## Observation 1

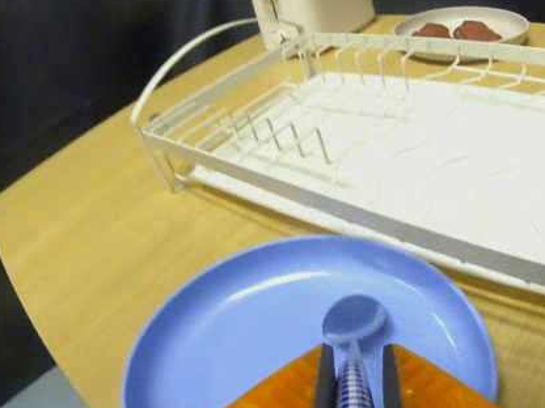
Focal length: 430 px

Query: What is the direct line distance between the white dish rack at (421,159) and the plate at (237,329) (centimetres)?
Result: 20.1 cm
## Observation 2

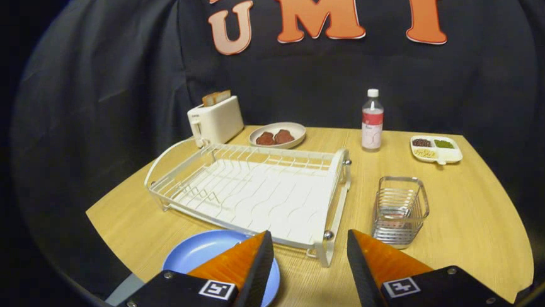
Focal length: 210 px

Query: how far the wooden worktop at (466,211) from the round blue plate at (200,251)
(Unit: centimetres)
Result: 48.8 cm
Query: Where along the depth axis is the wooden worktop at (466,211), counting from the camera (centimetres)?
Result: 23.9 cm
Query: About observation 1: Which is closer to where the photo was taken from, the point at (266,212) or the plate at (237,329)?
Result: the plate at (237,329)
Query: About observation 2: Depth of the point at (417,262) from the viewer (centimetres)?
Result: 7.2 cm
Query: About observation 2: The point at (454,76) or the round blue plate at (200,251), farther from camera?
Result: the point at (454,76)
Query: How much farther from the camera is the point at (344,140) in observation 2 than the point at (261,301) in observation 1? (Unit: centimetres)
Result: 36.6 cm
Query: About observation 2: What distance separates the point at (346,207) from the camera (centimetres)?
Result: 35.6 cm
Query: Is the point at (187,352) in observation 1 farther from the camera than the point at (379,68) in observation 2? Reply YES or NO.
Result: NO
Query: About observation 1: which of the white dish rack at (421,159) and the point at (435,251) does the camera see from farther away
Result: the white dish rack at (421,159)
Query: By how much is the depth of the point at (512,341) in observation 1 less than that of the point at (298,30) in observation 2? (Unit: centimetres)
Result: 46.3 cm
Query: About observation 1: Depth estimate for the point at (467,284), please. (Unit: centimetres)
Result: 22.6 cm
